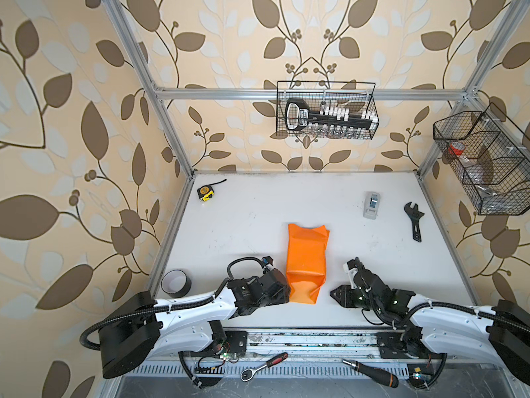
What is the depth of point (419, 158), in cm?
119.0
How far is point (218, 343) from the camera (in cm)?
65.5
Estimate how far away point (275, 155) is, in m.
1.186
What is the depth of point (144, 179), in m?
0.905
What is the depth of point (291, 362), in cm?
72.8
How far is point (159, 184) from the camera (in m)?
1.024
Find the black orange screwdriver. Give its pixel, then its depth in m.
(384, 378), 0.681 m
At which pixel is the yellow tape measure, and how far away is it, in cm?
(204, 192), 110.4 cm
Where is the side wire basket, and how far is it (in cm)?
(486, 152), 81.6 cm
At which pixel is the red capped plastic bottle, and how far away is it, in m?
(457, 148), 0.890 m
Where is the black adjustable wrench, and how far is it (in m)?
(414, 212), 1.058 m
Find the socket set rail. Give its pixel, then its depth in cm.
(298, 117), 86.2 cm
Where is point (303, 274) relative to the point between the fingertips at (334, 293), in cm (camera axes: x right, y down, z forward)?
-10.7, -6.6, 0.1
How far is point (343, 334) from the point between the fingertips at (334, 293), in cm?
12.6
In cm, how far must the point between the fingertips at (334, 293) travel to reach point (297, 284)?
13.2
